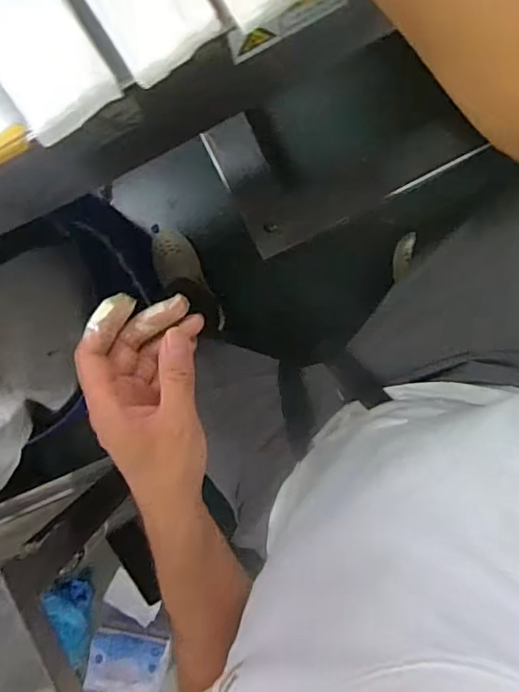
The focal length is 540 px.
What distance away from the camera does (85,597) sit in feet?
3.27

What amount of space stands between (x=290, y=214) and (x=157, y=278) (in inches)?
13.50

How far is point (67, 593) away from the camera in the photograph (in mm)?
970

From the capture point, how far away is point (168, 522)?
37.9 centimetres

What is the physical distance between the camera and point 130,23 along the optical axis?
1.246 feet

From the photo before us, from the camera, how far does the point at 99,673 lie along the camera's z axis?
0.95m

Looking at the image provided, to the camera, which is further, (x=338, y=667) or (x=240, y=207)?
(x=240, y=207)

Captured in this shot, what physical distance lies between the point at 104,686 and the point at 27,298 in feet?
2.20

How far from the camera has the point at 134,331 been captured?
0.40m

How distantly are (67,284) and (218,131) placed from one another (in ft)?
1.52

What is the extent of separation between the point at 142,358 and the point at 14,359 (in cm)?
40.4

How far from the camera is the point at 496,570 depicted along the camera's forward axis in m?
0.23

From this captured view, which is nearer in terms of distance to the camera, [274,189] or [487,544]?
[487,544]

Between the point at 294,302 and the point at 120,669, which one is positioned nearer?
the point at 120,669

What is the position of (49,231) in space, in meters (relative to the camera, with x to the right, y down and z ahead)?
(-0.336, -0.183, 0.863)

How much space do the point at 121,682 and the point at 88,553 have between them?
22.7 cm

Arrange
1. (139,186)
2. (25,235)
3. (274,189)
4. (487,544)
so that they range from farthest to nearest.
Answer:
(139,186)
(274,189)
(25,235)
(487,544)

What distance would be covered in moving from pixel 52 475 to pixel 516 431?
3.386 ft

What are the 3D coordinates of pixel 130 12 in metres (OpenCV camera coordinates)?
(-0.091, -0.235, 0.379)

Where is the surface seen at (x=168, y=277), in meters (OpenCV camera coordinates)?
(-0.209, -0.158, 1.242)

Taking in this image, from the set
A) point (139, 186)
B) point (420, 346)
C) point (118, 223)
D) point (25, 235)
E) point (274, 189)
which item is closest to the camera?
point (420, 346)

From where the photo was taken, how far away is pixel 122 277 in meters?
1.08

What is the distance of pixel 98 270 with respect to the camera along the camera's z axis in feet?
3.28
